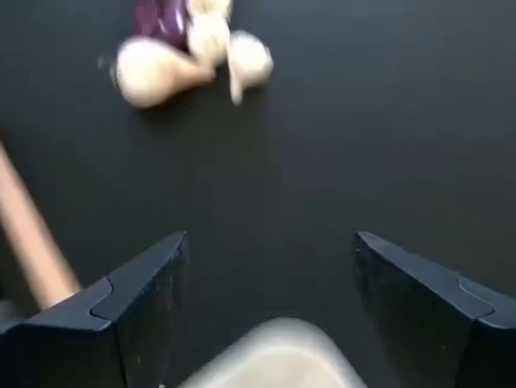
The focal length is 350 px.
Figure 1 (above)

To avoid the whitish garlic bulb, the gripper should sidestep right.
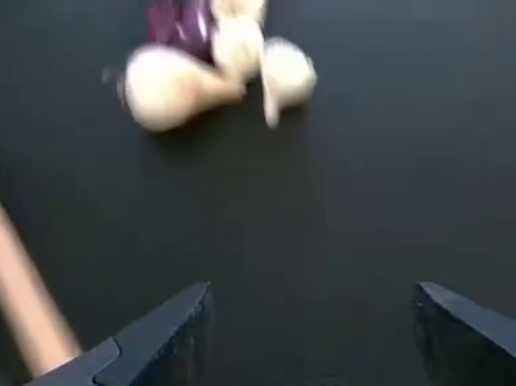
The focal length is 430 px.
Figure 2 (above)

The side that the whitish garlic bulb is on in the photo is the left.
